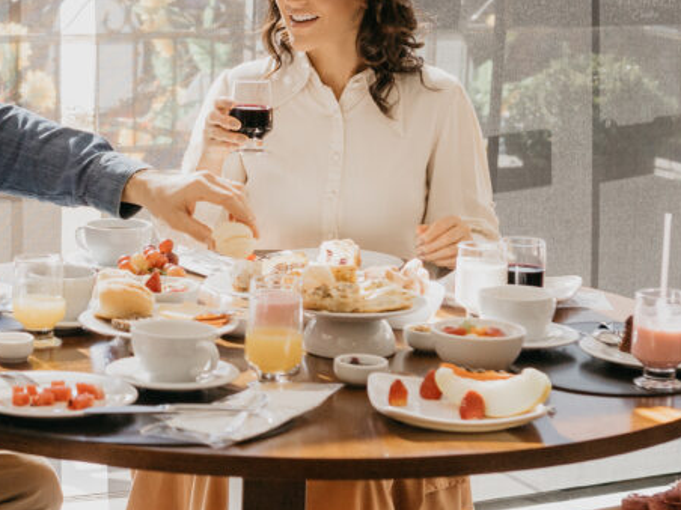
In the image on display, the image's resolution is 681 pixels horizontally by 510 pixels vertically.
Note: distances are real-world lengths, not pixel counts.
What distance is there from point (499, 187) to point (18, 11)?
1.25 meters

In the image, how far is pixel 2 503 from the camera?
238 centimetres

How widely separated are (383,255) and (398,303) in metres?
0.43

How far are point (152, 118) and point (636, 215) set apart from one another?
4.36 feet

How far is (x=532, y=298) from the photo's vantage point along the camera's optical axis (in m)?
2.03

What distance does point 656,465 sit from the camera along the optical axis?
4.06 metres

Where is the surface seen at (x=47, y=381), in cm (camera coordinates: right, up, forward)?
(-33, -14, 177)

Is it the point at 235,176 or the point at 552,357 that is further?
the point at 235,176

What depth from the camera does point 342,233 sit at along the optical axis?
9.14 ft

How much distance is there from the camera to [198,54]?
3.26m

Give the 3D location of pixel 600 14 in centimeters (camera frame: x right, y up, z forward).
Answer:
(60, 56, 378)

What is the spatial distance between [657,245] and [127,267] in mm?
2068

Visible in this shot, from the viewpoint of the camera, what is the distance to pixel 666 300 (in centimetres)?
192

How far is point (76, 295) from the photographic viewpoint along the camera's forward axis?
205 centimetres

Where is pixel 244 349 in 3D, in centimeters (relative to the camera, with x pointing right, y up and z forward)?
(-12, -12, 201)

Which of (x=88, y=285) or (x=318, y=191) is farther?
(x=318, y=191)

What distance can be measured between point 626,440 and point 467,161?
116cm

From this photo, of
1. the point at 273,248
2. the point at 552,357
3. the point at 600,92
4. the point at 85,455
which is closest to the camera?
the point at 85,455

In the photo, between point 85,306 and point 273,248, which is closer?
point 85,306

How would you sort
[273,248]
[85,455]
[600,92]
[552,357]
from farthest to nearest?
[600,92]
[273,248]
[552,357]
[85,455]

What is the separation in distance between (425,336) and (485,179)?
2.89 feet

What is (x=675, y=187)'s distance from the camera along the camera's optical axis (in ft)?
13.1

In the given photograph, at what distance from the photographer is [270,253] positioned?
2.48 m
